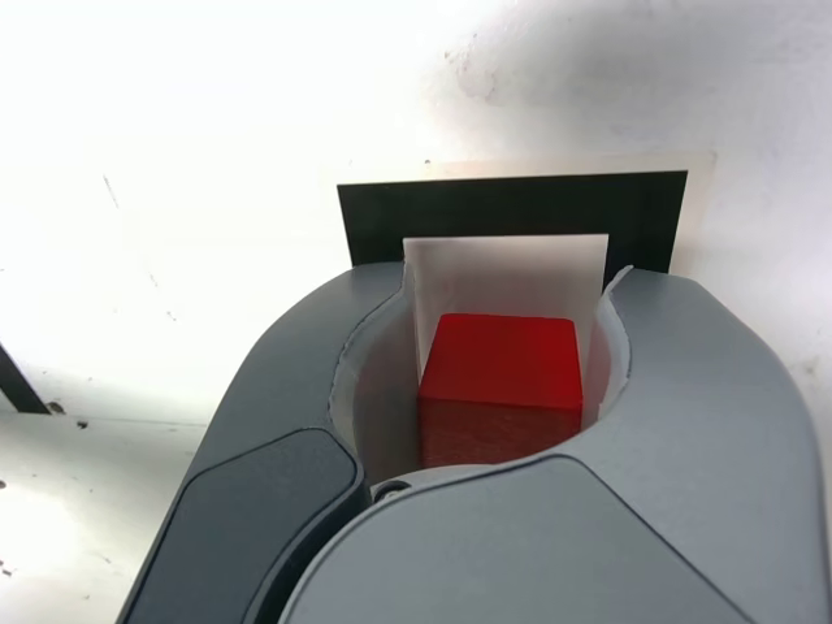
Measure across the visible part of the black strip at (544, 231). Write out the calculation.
True size ≈ 9.7 cm
Opposite edges: (348, 239), (676, 226)
Size in pixels = √((676 - 348)² + (239 - 226)²) = 328 px
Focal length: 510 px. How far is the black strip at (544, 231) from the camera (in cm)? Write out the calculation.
Depth = focal length · true size / size in pixels = 510 · 9.7 / 328 = 15.1 cm
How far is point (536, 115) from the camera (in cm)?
13.2
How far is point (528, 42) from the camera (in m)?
0.123
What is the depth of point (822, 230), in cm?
13.6
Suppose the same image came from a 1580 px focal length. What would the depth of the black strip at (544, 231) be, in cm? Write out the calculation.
Depth = focal length · true size / size in pixels = 1580 · 9.7 / 328 = 46.7 cm
